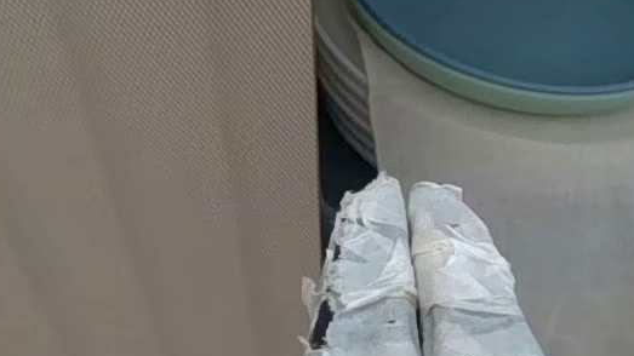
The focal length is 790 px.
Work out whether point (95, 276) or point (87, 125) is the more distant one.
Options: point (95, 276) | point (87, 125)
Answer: point (95, 276)
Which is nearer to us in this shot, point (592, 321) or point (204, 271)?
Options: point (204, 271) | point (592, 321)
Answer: point (204, 271)
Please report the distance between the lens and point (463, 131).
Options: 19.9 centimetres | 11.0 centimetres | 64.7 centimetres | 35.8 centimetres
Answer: 35.8 centimetres
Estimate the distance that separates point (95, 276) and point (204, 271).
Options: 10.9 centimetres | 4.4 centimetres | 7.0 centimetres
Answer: 4.4 centimetres
